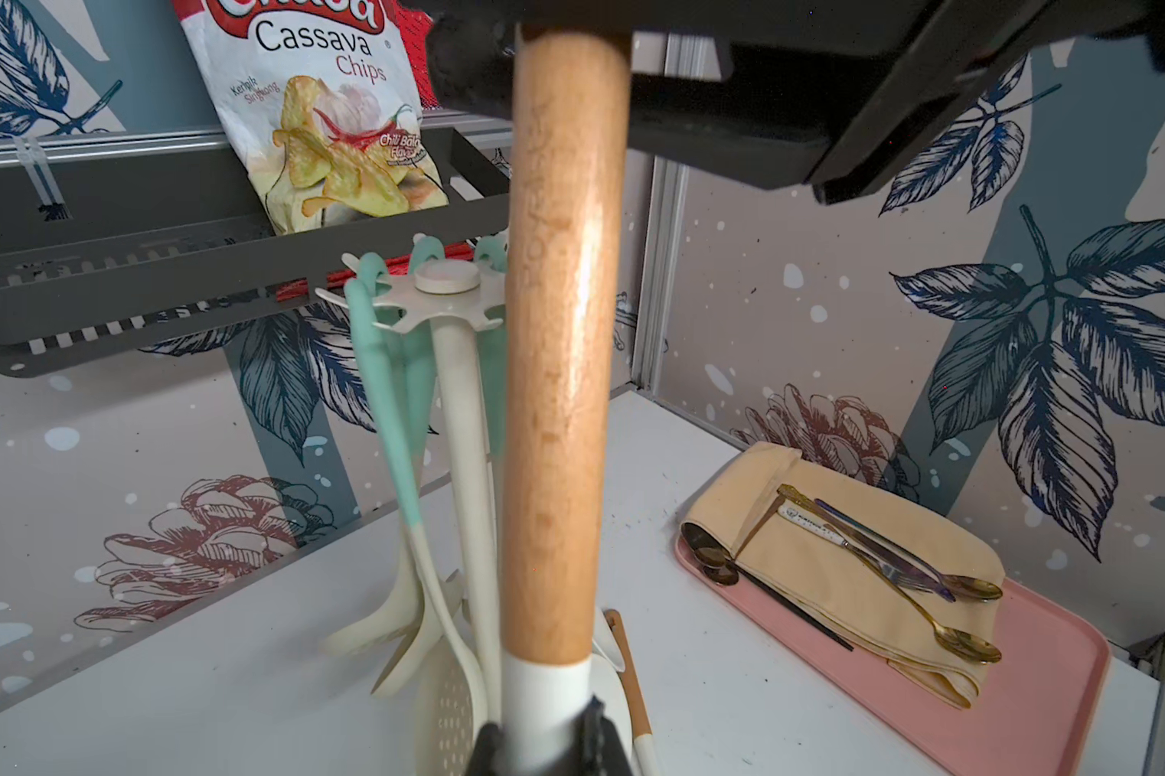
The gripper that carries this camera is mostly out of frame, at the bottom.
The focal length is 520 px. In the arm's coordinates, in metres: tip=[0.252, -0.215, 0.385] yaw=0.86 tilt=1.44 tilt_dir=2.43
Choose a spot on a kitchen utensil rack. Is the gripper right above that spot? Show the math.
Kitchen utensil rack: at (445, 291)
Where the gripper would land: (539, 740)
Gap right in the image ~ -0.036 m
Gap up in the image ~ 0.149 m
Image right, in the arm's axes = (cos(yaw), sin(yaw)) = (cos(0.86), sin(0.86)) = (0.652, 0.758)
Image up, in the arm's axes = (-sin(yaw), cos(yaw)) = (-0.758, 0.652)
Move = gap right * image right + gap up * image up = -0.036 * (0.652, 0.758) + 0.149 * (-0.758, 0.652) = (-0.136, 0.070) m
Target = tip + move = (0.252, -0.215) + (-0.136, 0.070) = (0.116, -0.145) m
Length of the move = sqrt((-0.136)**2 + 0.070**2) = 0.153 m
Lined up (within 0.02 m)? 0.153 >= 0.02, so no
